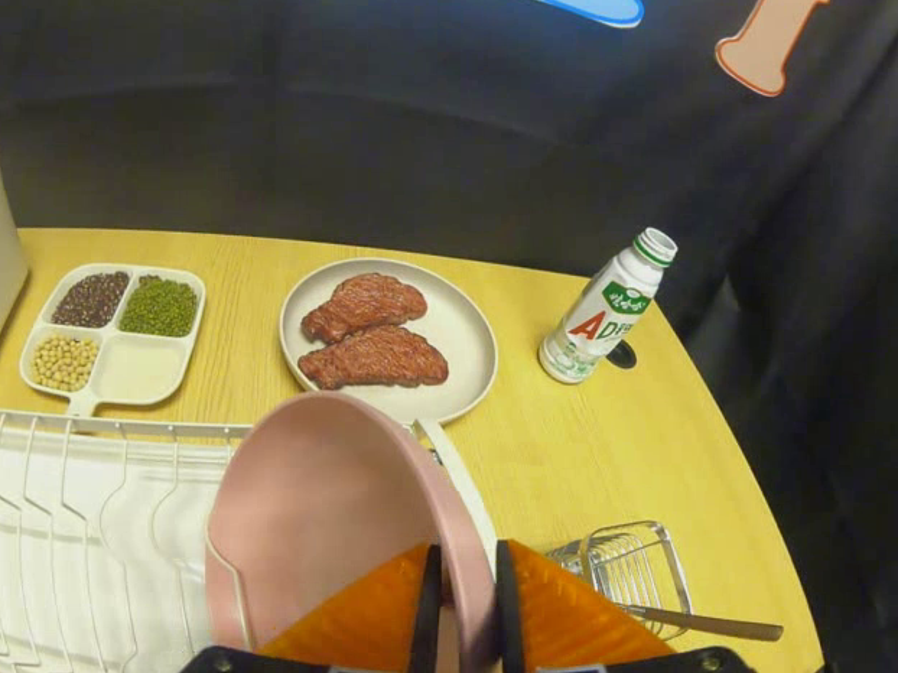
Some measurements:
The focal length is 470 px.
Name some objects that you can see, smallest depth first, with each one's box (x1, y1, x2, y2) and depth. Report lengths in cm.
1. white divided tray: [19, 263, 206, 416]; 30.5 cm
2. white bottle: [539, 228, 677, 384]; 39.9 cm
3. brown steak: [299, 325, 449, 390]; 40.2 cm
4. brown steak: [302, 273, 427, 344]; 43.4 cm
5. white plate: [279, 257, 497, 425]; 47.3 cm

